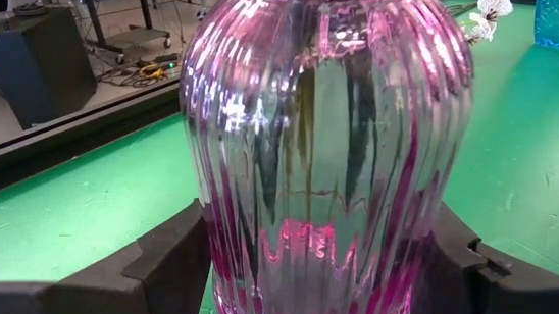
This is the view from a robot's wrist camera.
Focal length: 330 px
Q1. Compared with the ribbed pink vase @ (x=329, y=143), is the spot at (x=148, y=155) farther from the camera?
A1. Yes.

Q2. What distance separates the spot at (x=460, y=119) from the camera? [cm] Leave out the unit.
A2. 6.7

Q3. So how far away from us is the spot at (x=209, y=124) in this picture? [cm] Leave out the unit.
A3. 6.6

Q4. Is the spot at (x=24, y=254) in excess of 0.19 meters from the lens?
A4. No.

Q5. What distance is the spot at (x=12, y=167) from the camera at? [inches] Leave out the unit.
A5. 7.3

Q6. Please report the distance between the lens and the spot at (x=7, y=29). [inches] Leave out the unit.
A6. 60.3

